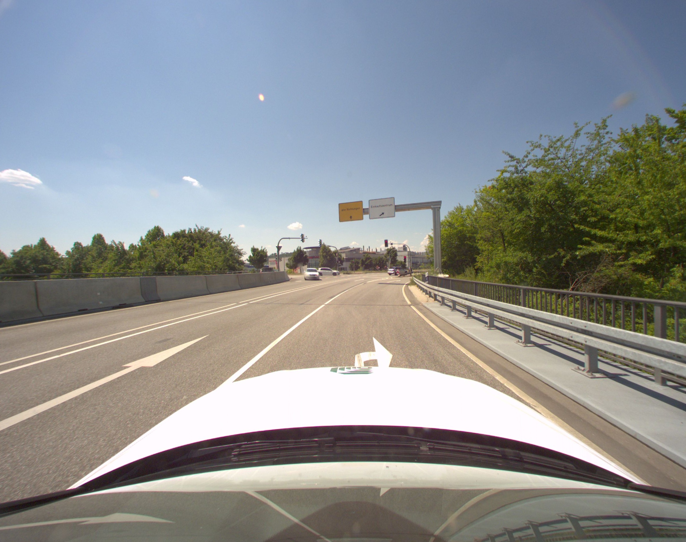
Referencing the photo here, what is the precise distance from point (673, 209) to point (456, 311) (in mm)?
9636

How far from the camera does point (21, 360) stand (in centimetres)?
433

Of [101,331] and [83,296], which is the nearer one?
[101,331]

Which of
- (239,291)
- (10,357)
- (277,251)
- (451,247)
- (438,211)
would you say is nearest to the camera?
(10,357)

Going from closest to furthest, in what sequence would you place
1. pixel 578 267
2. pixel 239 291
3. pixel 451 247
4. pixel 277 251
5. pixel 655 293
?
1. pixel 655 293
2. pixel 578 267
3. pixel 239 291
4. pixel 451 247
5. pixel 277 251

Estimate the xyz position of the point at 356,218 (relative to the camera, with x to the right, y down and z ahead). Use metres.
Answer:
(0.97, -5.33, 27.23)

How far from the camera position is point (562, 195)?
1304 cm

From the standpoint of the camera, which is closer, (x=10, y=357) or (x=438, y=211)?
(x=10, y=357)

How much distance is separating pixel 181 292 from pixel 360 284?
15.1 m

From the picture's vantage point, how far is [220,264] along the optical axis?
2583 centimetres

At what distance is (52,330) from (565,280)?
20717 mm

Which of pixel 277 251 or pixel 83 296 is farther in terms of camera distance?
pixel 277 251

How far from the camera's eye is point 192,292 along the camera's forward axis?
14.5m

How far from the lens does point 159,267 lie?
726 inches

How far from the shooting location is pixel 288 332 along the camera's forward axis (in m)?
6.30

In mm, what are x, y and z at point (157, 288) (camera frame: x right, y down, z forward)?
(-9236, 932, 12432)

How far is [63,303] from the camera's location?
8621 mm

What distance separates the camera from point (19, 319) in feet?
24.3

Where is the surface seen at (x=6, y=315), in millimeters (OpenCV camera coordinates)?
(-9619, 1292, 7229)

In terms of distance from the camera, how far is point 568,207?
512 inches

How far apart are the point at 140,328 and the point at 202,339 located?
8.32 ft

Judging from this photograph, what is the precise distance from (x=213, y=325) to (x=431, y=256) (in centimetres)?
2539

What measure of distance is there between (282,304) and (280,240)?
25.8 meters
